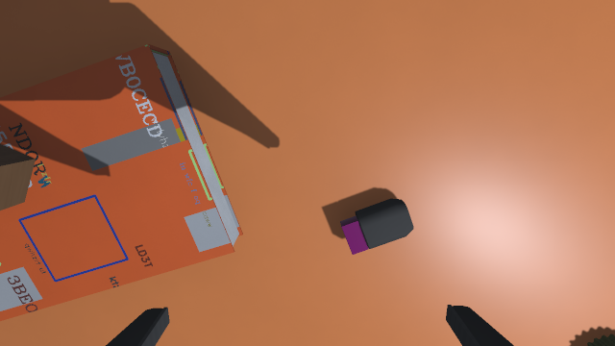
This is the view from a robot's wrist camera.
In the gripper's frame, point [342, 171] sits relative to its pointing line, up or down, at 0.028 metres up.
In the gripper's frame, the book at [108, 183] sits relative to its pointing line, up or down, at 0.027 metres up.
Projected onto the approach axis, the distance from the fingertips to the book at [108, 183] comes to 0.071 metres.
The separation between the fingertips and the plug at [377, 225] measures 0.087 metres.
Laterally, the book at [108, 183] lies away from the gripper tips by 0.110 metres left.
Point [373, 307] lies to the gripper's right.
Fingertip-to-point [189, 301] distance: 0.143 metres.
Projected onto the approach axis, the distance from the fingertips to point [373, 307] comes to 0.094 metres.
